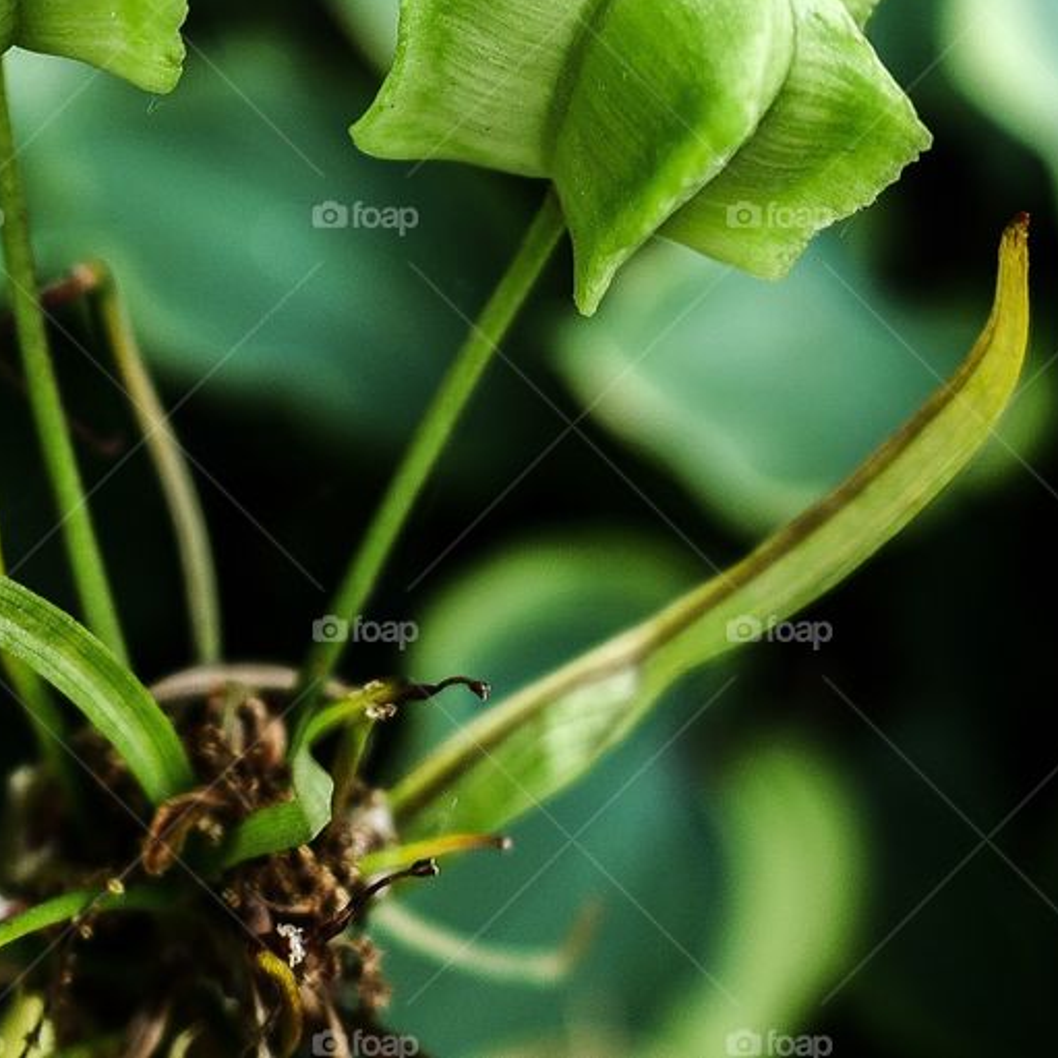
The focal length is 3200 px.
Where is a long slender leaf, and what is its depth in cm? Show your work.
Pixel: (729, 599)
Endpoints: (444, 823), (1027, 344)
Span in pixels = sqrt((1027 - 444)^2 + (823 - 344)^2) = 755 px
Actual span ≈ 3.2 cm
Depth = focal length * actual span / span in pixels = 3200 * 3.2 / 755 = 13.6 cm
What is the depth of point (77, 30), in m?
0.121
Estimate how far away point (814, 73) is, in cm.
12.0
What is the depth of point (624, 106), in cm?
12.1
